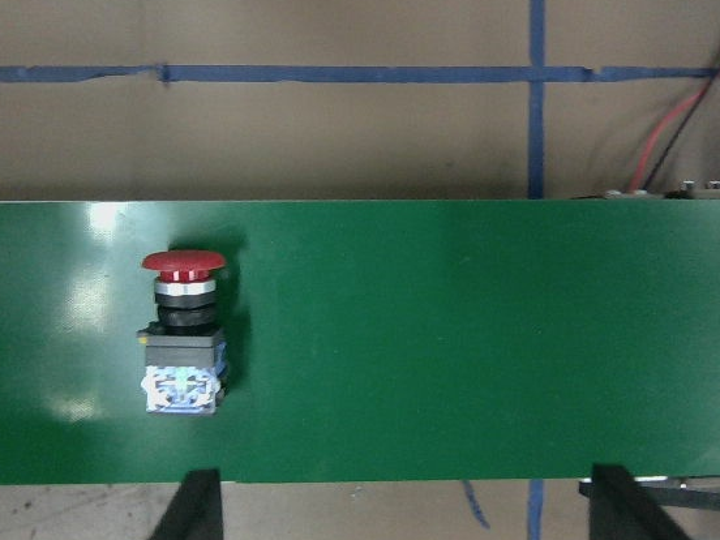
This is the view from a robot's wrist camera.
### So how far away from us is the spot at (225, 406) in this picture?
32.0 cm

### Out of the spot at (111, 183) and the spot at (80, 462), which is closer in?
The spot at (80, 462)

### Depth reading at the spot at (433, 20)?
37.9 cm

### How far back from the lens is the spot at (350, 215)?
31.6 cm

